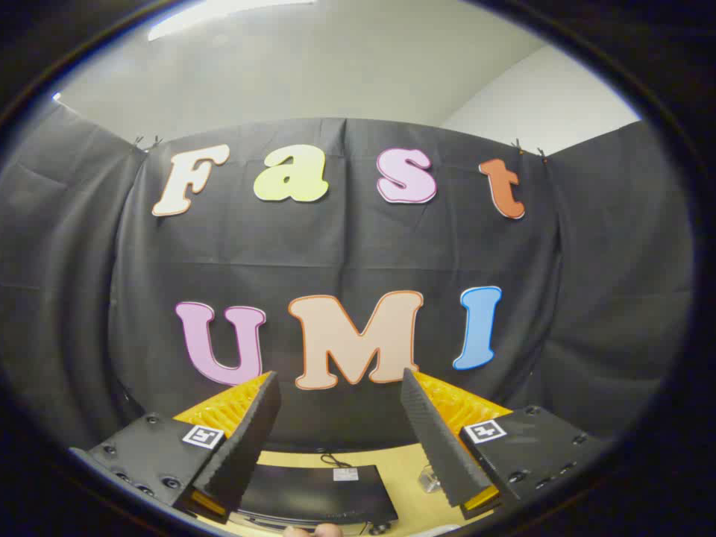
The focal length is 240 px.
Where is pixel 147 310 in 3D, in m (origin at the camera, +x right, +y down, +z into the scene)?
(-0.663, 0.145, 0.547)

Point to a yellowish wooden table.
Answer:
[402, 473]

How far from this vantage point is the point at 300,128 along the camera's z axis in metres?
0.71

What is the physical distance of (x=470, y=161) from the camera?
2.558 feet

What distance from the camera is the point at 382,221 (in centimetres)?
68.6

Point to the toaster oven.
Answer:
[315, 492]

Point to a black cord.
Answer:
(330, 458)

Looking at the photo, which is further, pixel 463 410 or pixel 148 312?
pixel 148 312

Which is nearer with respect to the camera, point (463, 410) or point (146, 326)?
point (463, 410)

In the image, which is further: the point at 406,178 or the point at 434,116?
the point at 434,116

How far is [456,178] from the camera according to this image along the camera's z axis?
2.468 ft

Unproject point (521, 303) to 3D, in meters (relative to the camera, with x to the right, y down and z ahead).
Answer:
(0.594, 0.138, 0.731)

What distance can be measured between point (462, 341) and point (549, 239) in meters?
0.63

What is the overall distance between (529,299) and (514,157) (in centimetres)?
72.9

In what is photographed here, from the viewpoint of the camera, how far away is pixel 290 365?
1.957 feet

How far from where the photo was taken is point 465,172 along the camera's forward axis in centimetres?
76.5

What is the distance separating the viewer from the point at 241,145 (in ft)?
2.20

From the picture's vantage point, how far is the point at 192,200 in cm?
62.1

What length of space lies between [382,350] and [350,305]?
17.0cm

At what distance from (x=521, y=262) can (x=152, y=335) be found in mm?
1289
